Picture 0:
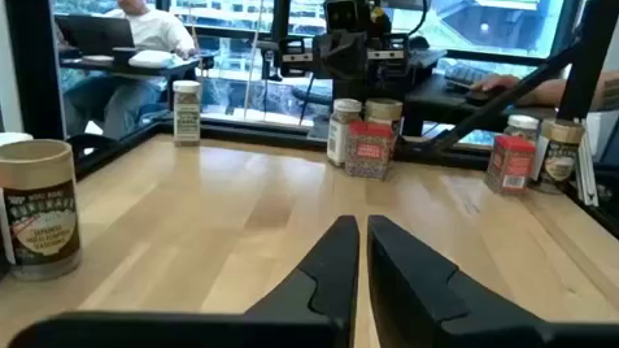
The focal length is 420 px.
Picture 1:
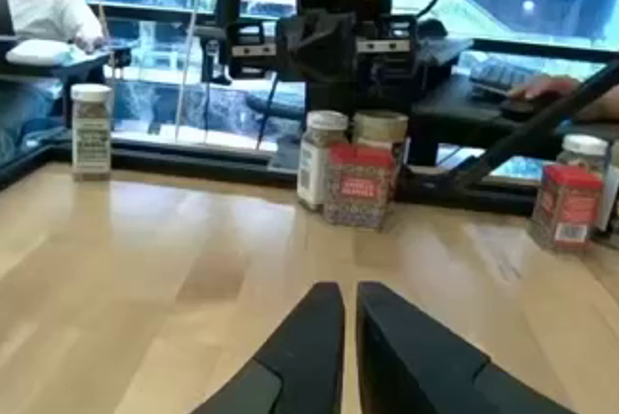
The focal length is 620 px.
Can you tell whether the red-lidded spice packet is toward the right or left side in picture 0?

Right.

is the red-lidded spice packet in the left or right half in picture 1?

Right.

